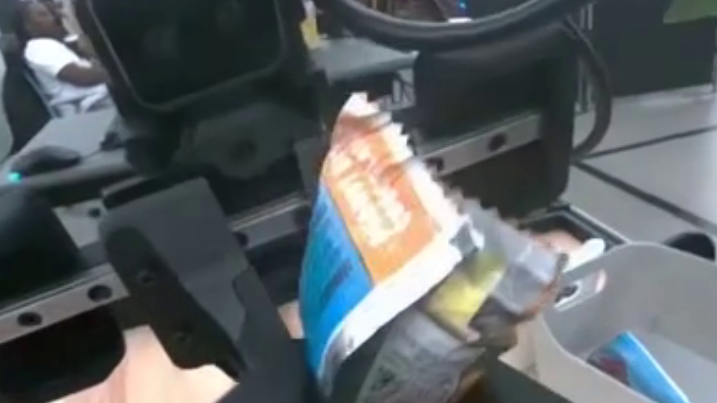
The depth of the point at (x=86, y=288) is 0.160 m.
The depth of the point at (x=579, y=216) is 0.730 m.
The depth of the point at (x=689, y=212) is 2.762 m.
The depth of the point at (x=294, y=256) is 0.184 m.
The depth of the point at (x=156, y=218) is 0.142 m.
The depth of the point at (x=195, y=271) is 0.141 m.
